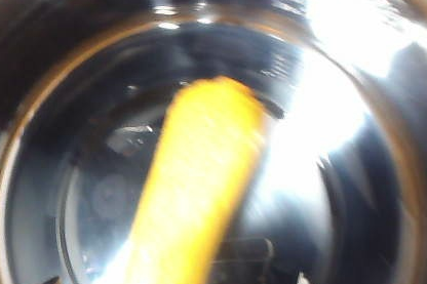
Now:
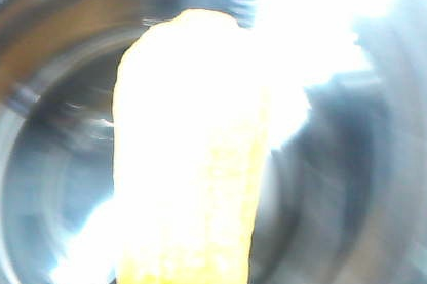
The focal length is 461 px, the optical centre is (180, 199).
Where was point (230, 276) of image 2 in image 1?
moved
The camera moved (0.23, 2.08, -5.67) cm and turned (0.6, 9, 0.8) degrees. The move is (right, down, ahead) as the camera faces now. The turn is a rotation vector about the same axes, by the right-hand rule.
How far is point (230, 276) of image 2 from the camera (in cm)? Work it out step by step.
In image 1: it moved, so can't triangulate
Depth by eye ≈ 10.2 cm
